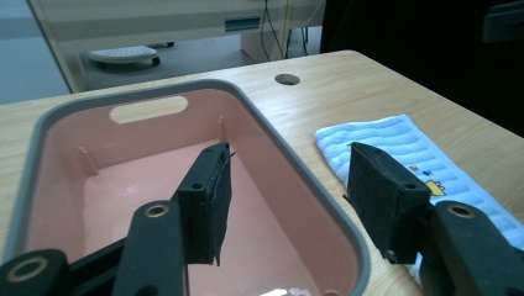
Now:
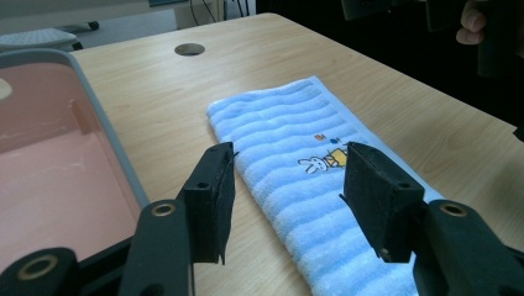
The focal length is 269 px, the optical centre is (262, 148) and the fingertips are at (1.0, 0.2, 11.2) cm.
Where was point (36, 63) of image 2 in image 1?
[208, 89]
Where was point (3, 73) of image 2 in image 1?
[186, 94]
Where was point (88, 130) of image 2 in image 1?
[225, 140]
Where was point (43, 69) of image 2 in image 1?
[211, 93]
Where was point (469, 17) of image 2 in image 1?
out of view
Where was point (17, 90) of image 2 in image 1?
[190, 106]
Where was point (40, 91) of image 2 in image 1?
[203, 108]
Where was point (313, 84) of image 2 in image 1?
[403, 121]
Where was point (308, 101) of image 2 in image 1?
[399, 136]
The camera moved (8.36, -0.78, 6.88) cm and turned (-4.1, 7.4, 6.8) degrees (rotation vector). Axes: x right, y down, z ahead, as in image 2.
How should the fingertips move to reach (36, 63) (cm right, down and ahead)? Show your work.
Same point in image 1: (208, 89)
Lens distortion: small
Without the rotation = (208, 89) rotated by (4.1, -7.4, -6.8) degrees = (161, 75)
Shift in x = 161 − 36 = 125 px
Pixels from centre = 161 − 262 = -101 px
Depth = (focal length × move right − pixels from centre × move ahead) ÷ shift = (269 × 8.36 − (-101) × 6.88) ÷ 125 = (2248.84 − (-694.88)) ÷ 125 = 2943.72 ÷ 125 = 23.5 cm
Right of the camera ≈ -19.9 cm
Down from the camera ≈ -7.5 cm
Offset = (right, down, depth) − fingertips = (-19.9, -7.5, 23.5) − (1.0, 0.2, 11.2) = (-20.9, -7.7, 12.3) cm
Between the fingers? no
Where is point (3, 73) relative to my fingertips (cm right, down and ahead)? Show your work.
Same point in image 1: (186, 94)
Lens distortion: small
Without the rotation = (186, 94) rotated by (4.1, -7.4, -6.8) degrees = (138, 83)
Shift in x = 138 − 3 = 135 px
Pixels from centre = 138 − 262 = -124 px
Depth = (focal length × move right − pixels from centre × move ahead) ÷ shift = (269 × 8.36 − (-124) × 6.88) ÷ 135 = (2248.84 − (-853.12)) ÷ 135 = 3101.96 ÷ 135 = 23.0 cm
Right of the camera ≈ -22.3 cm
Down from the camera ≈ -6.5 cm
Offset = (right, down, depth) − fingertips = (-22.3, -6.5, 23.0) − (1.0, 0.2, 11.2) = (-23.3, -6.7, 11.8) cm
Between the fingers? no
